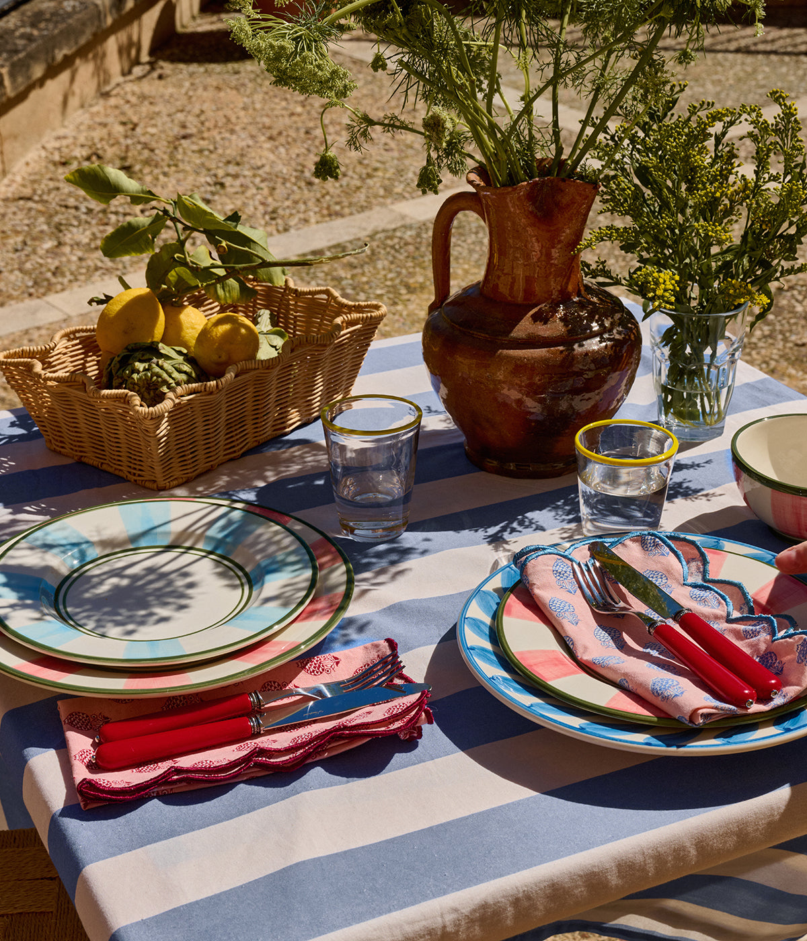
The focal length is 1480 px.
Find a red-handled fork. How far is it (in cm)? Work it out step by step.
Pixel: (245, 704)
Edges: (98, 735), (400, 667)
Size in the image = √((400 − 98)² + (735 − 667)²) = 310 px
Actual size ≈ 21.3 cm
Distance = focal length × actual size / size in the image = 1480 × 21.3 / 310 = 101.7 cm
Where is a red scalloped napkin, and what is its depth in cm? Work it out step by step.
Pixel: (249, 749)
Edges: (72, 763), (428, 696)
Size in the image = √((428 − 72)² + (763 − 696)²) = 362 px
Actual size ≈ 24.3 cm
Distance = focal length × actual size / size in the image = 1480 × 24.3 / 362 = 99.3 cm
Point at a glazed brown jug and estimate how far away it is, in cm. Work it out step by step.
Pixel: (527, 329)
Edges: (519, 185), (533, 475)
Size in the image = √((533 − 519)² + (475 − 185)²) = 290 px
Actual size ≈ 25.2 cm
Distance = focal length × actual size / size in the image = 1480 × 25.2 / 290 = 128.6 cm
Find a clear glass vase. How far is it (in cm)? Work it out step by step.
Pixel: (696, 369)
Edges: (686, 440), (703, 313)
Size in the image = √((703 − 686)² + (440 − 313)²) = 128 px
Actual size ≈ 11.9 cm
Distance = focal length × actual size / size in the image = 1480 × 11.9 / 128 = 137.6 cm
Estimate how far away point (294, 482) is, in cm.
136.0
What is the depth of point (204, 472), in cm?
137.3
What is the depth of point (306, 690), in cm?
103.0
